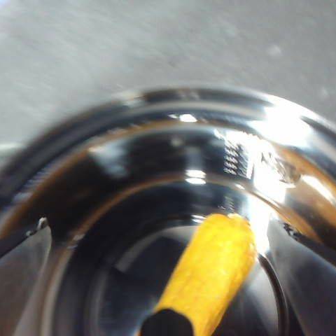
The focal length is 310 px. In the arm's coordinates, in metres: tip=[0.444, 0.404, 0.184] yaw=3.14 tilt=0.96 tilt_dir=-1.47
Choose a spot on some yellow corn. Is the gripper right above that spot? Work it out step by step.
Yellow corn: at (212, 273)
Spot straight below the gripper: (176, 271)
Error right in the picture ~ 0.021 m
Error up in the picture ~ -0.004 m
Picture right, in the arm's axes = (cos(yaw), sin(yaw)) = (cos(3.14), sin(3.14)) = (-1.000, 0.002)
Picture up, in the arm's axes = (-sin(yaw), cos(yaw)) = (-0.002, -1.000)
Move = error right * picture right + error up * picture up = 0.021 * (-1.000, 0.002) + (-0.004) * (-0.002, -1.000) = (-0.021, 0.004) m
Target = tip + move = (0.444, 0.404) + (-0.021, 0.004) = (0.423, 0.408) m
Length of the move = sqrt((-0.021)**2 + 0.004**2) = 0.021 m
Lined up (within 0.02 m)? 0.021 >= 0.02, so no
